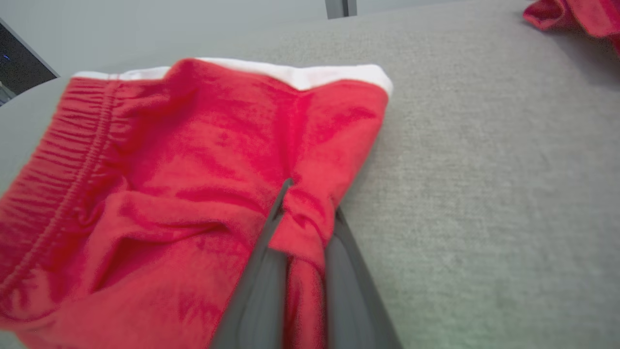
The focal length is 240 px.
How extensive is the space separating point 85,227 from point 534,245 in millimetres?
188

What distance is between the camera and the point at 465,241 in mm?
83

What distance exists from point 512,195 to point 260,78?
0.124 metres

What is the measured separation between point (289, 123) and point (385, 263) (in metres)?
0.076

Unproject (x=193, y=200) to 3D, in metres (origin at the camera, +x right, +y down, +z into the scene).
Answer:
(-0.052, 0.013, 0.108)

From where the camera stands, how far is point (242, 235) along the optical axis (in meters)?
0.095

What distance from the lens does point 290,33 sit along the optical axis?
0.793ft

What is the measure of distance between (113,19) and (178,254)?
2.644 ft

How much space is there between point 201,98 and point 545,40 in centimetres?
21.7

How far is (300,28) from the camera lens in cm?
24.3

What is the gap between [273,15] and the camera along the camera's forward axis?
1.742 feet

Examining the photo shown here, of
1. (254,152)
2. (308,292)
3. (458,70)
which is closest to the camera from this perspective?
(308,292)

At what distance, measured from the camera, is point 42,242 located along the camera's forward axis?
10.4 cm

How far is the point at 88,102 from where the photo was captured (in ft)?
0.388

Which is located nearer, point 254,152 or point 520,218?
point 520,218

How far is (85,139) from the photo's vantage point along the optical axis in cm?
11.6

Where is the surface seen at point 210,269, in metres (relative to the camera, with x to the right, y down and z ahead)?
(-0.038, 0.039, 0.092)

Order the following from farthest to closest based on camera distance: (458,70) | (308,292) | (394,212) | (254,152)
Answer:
(458,70), (254,152), (394,212), (308,292)

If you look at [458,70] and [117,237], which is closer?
[117,237]

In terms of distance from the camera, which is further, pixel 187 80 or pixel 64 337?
pixel 187 80

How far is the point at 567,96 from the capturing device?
0.369 ft

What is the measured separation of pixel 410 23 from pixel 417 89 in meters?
0.104

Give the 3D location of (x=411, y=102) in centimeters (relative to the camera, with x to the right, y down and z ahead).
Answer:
(5.7, -3.8, 13.1)
